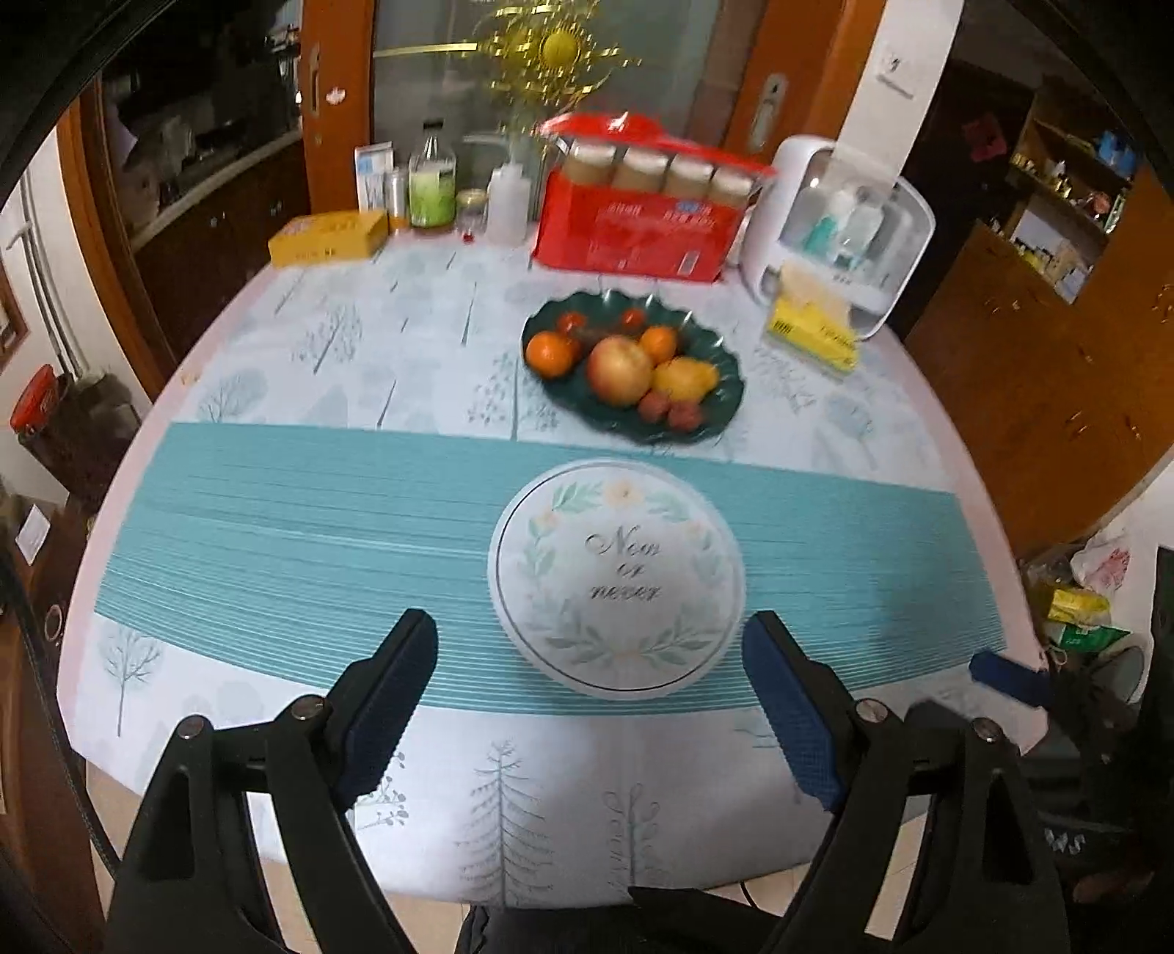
Suppose you stand behind the camera facing the same way. Which shoulder, left or right, is the yellow tissue pack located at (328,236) closer to?
a. right
b. left
Answer:
b
After the wrist spins the camera 180 degrees about its viewing axis, where does the yellow tissue pack appear, right or left?
a. right
b. left
Answer:
a
